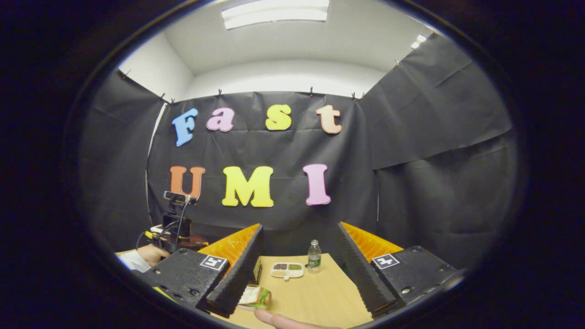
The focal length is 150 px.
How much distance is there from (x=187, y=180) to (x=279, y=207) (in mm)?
717

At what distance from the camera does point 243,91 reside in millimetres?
1226

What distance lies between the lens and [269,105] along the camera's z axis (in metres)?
1.16

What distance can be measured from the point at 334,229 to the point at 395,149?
2.427 feet

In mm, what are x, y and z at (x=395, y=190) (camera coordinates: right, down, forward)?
(656, 170, 776)

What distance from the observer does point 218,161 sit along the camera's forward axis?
98.1 cm

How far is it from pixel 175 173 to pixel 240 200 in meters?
0.58

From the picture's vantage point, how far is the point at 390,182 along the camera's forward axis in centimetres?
82.6

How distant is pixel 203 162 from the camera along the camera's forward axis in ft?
3.12

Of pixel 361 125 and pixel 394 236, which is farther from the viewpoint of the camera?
pixel 361 125

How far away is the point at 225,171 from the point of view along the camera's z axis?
0.97m

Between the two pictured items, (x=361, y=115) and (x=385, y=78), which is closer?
(x=385, y=78)

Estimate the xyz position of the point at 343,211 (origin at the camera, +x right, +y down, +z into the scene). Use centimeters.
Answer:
(35.9, 35.7, 96.3)

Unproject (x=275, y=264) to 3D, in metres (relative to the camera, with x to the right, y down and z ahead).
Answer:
(-0.098, 0.595, 0.628)

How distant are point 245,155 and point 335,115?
82.4 cm

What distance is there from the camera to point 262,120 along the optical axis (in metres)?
1.12

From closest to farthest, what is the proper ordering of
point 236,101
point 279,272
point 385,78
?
1. point 279,272
2. point 385,78
3. point 236,101

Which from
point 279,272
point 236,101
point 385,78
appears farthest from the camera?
point 236,101

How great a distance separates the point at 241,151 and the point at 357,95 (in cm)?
132.5

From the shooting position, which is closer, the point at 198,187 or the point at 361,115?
the point at 198,187

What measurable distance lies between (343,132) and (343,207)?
2.163ft

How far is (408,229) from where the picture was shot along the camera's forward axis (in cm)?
59.0

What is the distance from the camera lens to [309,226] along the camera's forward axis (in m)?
0.92
